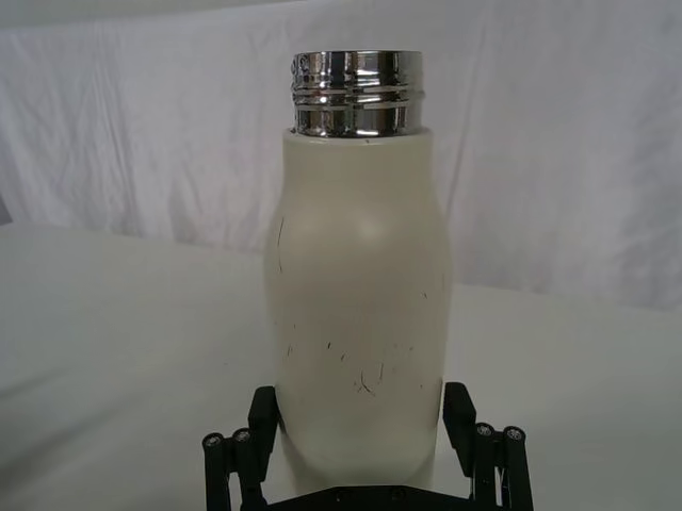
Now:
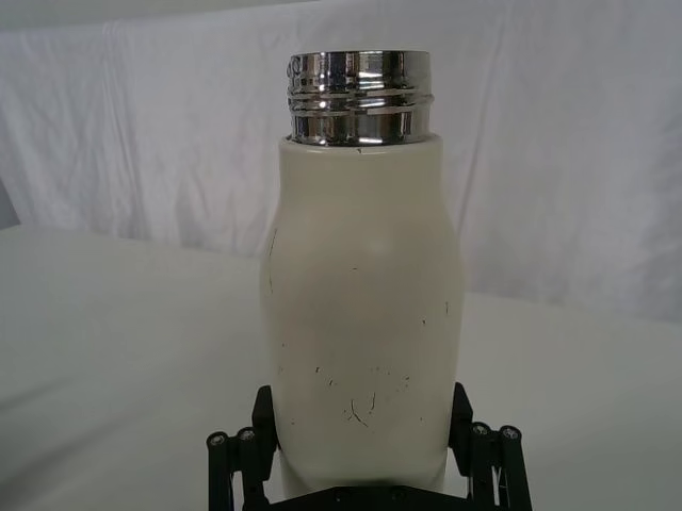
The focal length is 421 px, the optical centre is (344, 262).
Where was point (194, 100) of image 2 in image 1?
[186, 97]
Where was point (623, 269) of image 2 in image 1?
[605, 259]
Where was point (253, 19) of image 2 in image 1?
[243, 17]
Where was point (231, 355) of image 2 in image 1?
[225, 344]
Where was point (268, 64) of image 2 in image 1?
[258, 61]
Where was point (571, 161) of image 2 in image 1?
[554, 155]
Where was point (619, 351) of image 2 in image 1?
[599, 337]
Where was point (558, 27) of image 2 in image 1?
[540, 25]
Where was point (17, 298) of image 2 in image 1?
[12, 293]
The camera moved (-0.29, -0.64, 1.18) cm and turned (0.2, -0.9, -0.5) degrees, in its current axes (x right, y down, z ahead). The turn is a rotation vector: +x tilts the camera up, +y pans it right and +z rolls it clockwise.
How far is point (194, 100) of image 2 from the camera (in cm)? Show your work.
Same point in image 1: (186, 97)
Lens distortion: small
Without the rotation = (186, 97) rotated by (-0.2, 0.9, 0.5) degrees = (195, 98)
Shift in y = 98 - 100 = -2 px, too small to triangulate
Estimated depth ~ 57.9 cm
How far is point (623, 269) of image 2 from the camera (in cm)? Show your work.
Same point in image 1: (605, 259)
Lens distortion: small
Without the rotation = (605, 259) rotated by (-0.2, 0.9, 0.5) degrees = (614, 263)
Shift in x = 614 - 623 = -9 px, too small to triangulate
Estimated depth ~ 45.0 cm
